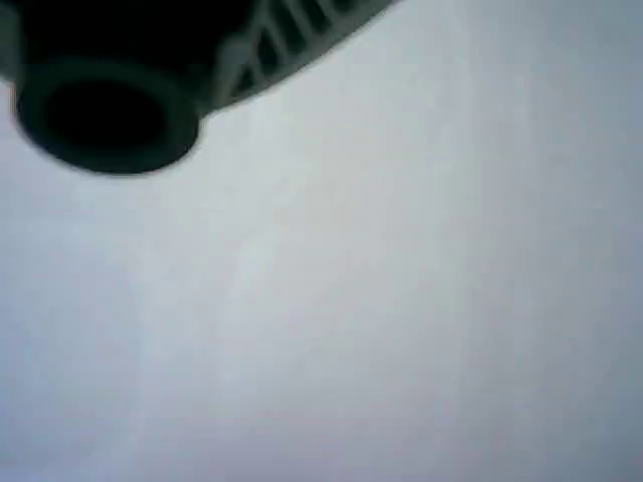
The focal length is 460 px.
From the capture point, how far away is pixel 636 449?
26.3cm

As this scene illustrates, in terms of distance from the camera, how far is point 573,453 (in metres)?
0.263

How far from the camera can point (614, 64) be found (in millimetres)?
227

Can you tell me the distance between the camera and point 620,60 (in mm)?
227

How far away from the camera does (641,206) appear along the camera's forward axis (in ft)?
0.784

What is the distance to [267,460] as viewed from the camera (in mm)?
265

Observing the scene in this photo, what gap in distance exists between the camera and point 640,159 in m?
0.235

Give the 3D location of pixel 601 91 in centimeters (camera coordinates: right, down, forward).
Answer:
(14.3, -7.1, 23.0)

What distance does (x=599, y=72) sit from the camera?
22.8 cm
